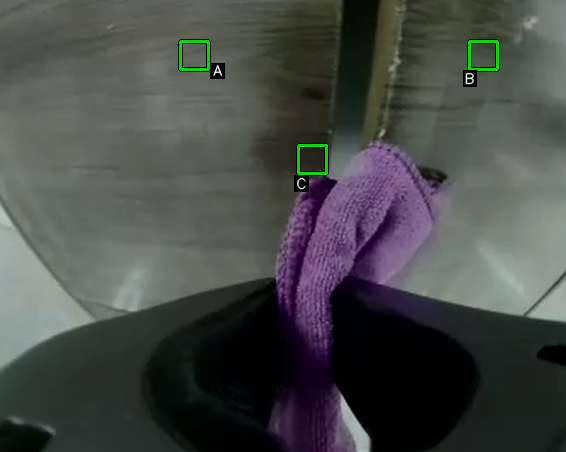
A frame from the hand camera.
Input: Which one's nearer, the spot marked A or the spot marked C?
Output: spot marked A
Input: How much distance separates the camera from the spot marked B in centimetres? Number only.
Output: 7.6
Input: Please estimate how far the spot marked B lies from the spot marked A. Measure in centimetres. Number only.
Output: 14.9
